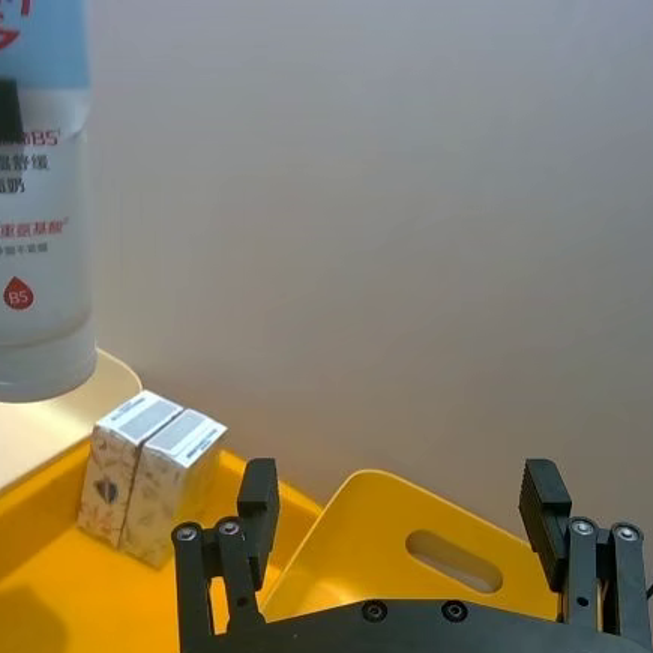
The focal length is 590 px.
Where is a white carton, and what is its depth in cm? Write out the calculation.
Pixel: (120, 431)
Opposite edges: (85, 529), (151, 392)
Size in the image = √((151 − 85)² + (529 − 392)²) = 152 px
True size ≈ 10.9 cm
Depth = focal length × true size ÷ size in the image = 590 × 10.9 ÷ 152 = 42.3 cm
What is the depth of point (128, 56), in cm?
42.5
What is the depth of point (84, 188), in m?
0.21
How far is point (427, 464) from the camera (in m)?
0.45
